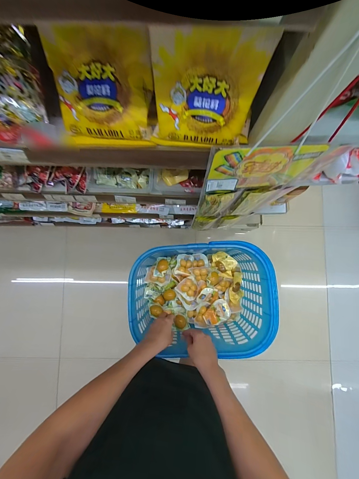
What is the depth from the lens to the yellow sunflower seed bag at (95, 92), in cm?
31.8
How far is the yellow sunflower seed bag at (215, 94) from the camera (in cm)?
28.2
